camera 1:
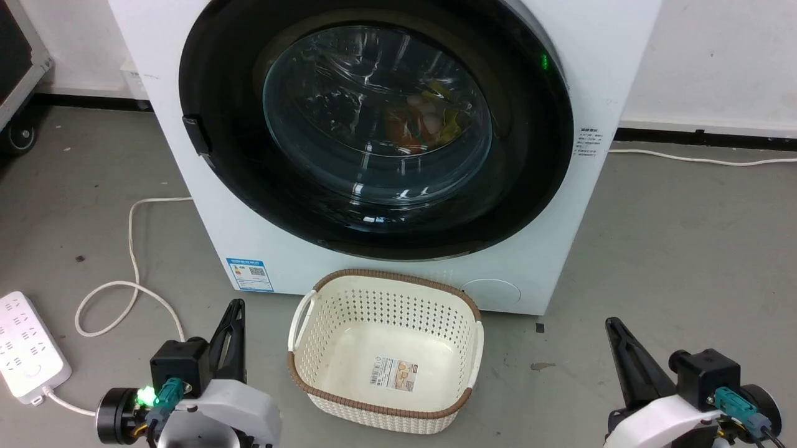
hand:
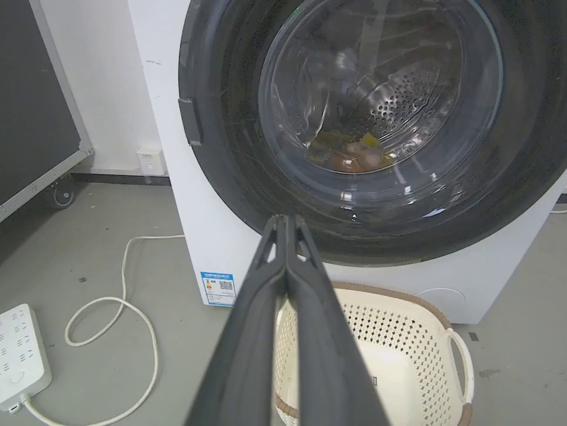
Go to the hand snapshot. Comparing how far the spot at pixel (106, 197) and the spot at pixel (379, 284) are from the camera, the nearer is the spot at pixel (379, 284).
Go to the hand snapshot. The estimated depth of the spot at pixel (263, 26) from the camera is 12.9 inches.
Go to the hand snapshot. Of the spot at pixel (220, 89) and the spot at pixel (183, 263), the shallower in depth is the spot at pixel (220, 89).
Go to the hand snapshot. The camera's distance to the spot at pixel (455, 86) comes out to 14.5 inches.
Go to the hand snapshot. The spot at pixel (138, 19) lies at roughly 13.4 inches from the camera.
